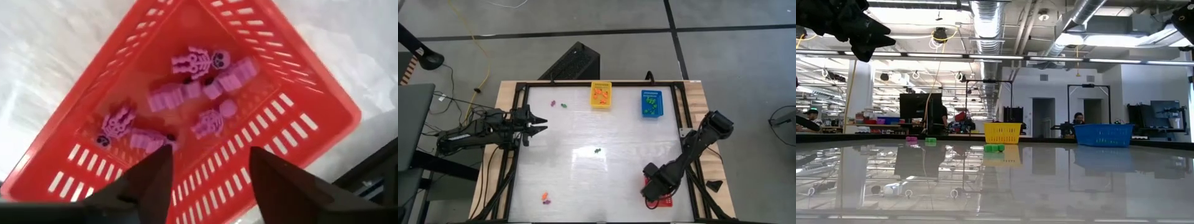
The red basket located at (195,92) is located 0.05 m from the end effector's fingertips.
